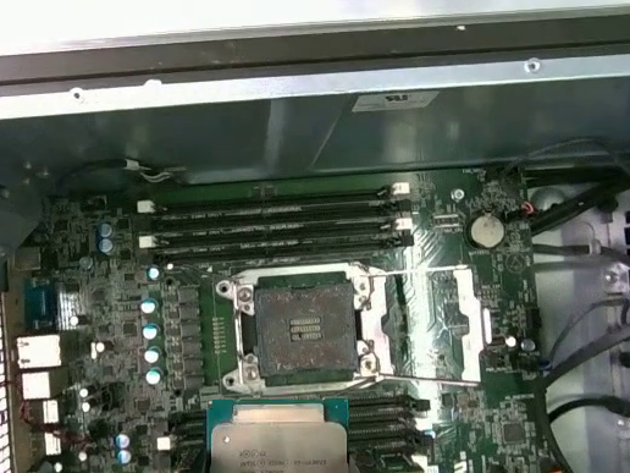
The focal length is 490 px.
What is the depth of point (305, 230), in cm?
29.1
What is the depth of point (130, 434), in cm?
28.8
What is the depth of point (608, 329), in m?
0.31
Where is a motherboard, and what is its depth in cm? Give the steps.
Location: (377, 291)
Edges: (19, 365), (537, 343)
Span in pixels = √((537 - 19)² + (365 - 343)²) = 518 px
True span ≈ 30.0 cm
Depth = focal length × true span / span in pixels = 490 × 30.0 / 518 = 28.4 cm
